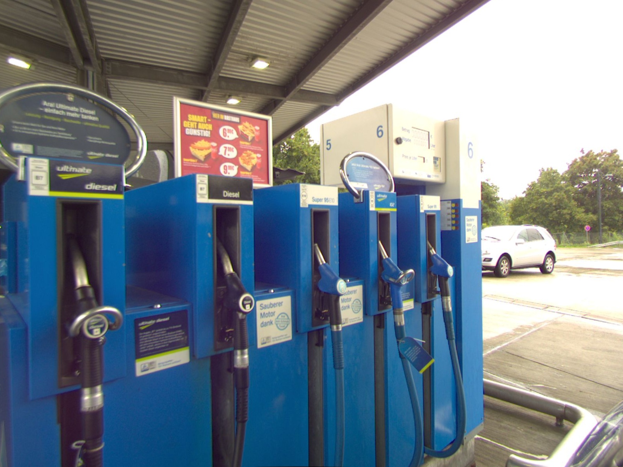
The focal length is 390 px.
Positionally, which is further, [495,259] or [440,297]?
[495,259]

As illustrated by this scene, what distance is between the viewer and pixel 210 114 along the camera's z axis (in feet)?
4.32

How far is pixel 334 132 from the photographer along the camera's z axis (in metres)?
2.25

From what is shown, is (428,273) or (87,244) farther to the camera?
(428,273)

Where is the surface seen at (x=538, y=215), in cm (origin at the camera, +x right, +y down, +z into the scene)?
(3033, -229, 5235)

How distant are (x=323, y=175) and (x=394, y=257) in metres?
20.2

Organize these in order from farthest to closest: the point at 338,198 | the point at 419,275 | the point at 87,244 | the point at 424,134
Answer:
the point at 419,275 → the point at 424,134 → the point at 338,198 → the point at 87,244

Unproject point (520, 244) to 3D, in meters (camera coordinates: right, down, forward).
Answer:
(7.13, 0.38, 13.41)

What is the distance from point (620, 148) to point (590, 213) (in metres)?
11.2

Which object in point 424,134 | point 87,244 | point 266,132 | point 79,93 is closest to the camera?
point 79,93

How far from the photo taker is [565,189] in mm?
49238

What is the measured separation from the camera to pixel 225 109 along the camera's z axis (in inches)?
52.4

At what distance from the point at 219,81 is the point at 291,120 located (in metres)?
0.31

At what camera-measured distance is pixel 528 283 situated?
11038mm

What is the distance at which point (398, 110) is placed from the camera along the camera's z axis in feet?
5.91

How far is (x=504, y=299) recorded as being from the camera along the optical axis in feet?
28.8

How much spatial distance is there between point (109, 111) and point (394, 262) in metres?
17.5

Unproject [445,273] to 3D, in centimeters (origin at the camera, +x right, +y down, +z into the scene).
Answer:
(471, 133, 1374)

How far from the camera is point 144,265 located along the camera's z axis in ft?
7.58

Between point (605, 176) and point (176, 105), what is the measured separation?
6025cm

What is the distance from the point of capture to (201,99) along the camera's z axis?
146 cm

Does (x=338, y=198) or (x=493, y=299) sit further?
(x=493, y=299)

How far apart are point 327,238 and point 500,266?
12.5m
